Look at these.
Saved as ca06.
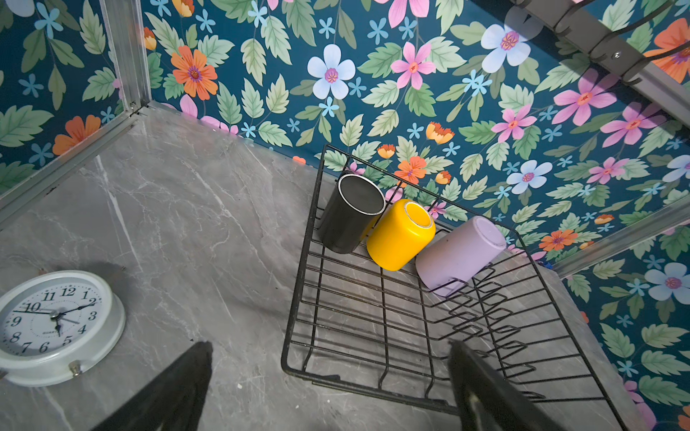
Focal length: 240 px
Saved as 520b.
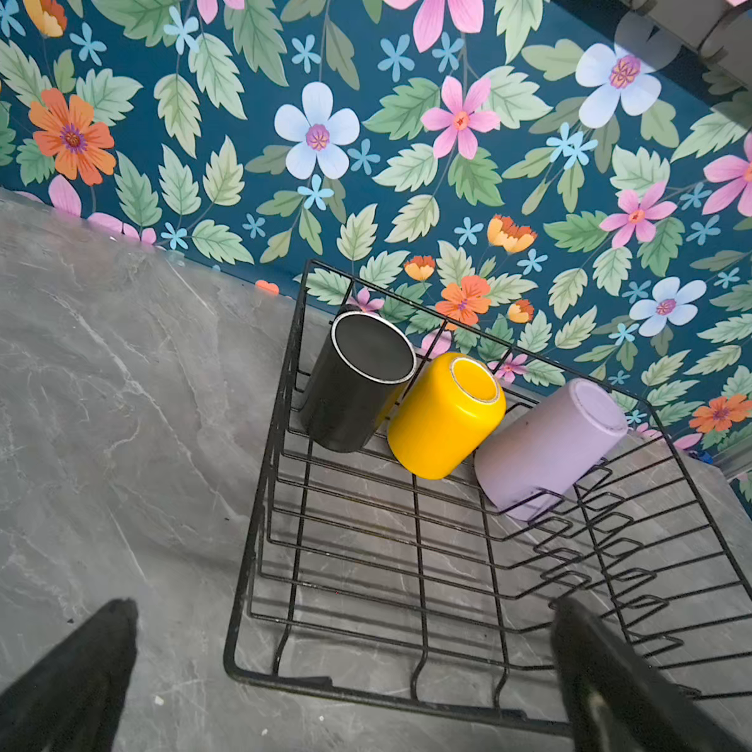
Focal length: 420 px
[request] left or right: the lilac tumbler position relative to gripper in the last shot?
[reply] right
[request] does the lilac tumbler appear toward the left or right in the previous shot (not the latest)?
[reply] right
